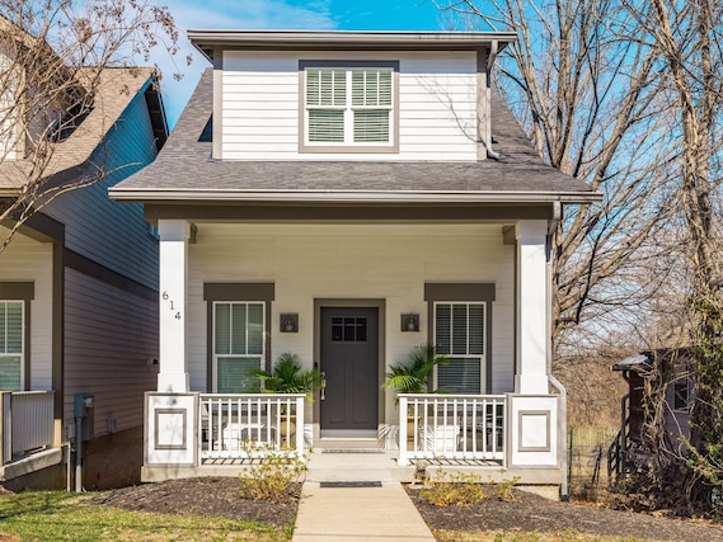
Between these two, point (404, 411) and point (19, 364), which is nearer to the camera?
point (404, 411)

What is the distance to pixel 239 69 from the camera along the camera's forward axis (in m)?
11.6

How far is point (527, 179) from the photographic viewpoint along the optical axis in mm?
10539

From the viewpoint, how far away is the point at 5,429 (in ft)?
32.1

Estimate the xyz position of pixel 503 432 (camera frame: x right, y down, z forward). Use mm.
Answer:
(1763, 1999, 9861)

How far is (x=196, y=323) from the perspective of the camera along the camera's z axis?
38.4ft

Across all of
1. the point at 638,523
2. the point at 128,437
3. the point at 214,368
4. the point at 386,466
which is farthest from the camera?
the point at 128,437

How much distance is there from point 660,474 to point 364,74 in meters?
7.70

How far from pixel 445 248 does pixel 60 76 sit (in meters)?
5.82

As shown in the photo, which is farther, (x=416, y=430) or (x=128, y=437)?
(x=128, y=437)

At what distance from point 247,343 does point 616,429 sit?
1491 centimetres

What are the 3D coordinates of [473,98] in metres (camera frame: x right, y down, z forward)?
(1.65, -2.55, 11.73)

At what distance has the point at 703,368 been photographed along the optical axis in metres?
10.6

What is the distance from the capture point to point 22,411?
34.9ft

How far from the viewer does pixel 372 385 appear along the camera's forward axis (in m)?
12.0

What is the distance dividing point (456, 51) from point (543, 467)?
20.0ft

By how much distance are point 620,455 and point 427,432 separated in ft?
29.1

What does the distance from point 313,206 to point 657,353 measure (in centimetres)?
612

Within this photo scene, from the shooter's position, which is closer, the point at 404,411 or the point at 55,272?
the point at 404,411

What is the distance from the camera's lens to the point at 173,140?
12157mm

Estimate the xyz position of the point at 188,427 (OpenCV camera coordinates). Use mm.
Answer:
(-2083, 1884, 9543)

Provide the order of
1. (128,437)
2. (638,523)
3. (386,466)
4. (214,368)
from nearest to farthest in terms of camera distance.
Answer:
(638,523) → (386,466) → (214,368) → (128,437)

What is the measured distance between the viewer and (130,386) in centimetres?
1639
